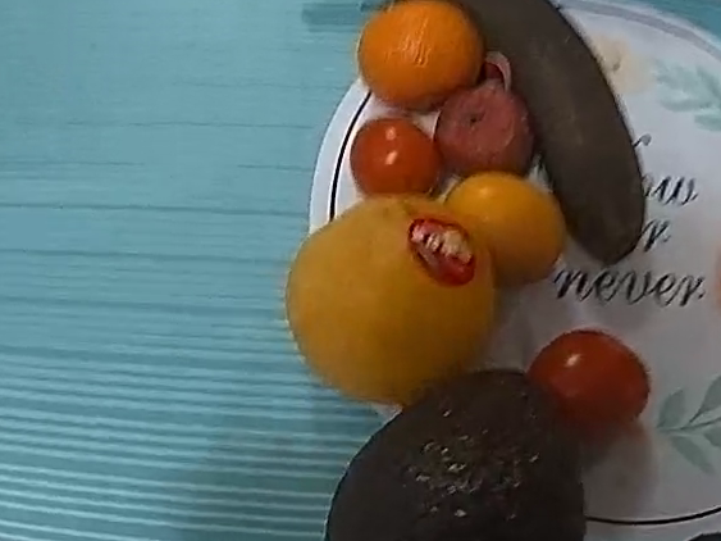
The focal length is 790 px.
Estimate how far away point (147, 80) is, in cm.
26.4
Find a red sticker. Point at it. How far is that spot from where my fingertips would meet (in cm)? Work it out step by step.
Where the fingertips would meet: pixel (328, 523), depth ≈ 13.1 cm
Red sticker: pixel (437, 244), depth ≈ 18.7 cm
Forward = object depth - fingertip depth = 18.7 - 13.1 = 5.6 cm
Right of the fingertips ≈ 2.6 cm
Down from the fingertips ≈ -5.2 cm
Straight-line distance = sqrt(forward^2 + right^2 + down^2) = sqrt(5.6^2 + 2.6^2 + (-5.2)^2) = 8.1 cm
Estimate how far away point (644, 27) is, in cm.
27.6
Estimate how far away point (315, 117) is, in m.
0.258
